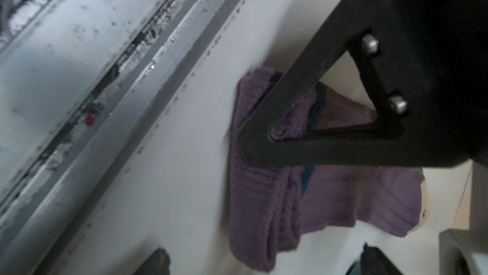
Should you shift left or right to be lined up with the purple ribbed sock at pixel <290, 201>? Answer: Right!
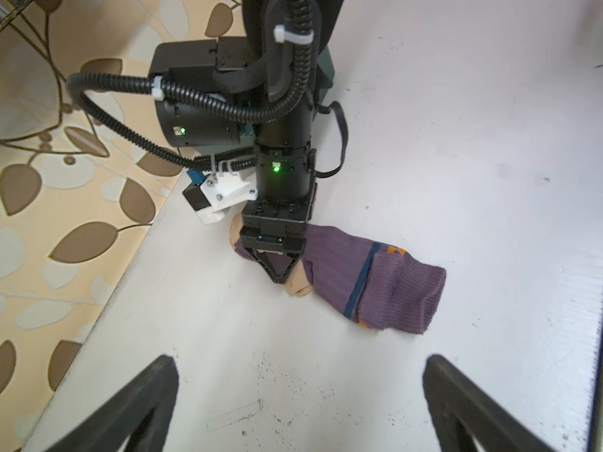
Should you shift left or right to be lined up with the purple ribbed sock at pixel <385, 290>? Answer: Right!
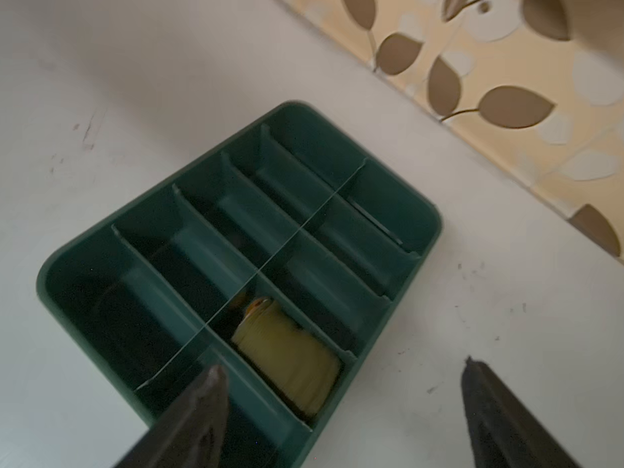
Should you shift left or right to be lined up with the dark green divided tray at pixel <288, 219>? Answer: Left!
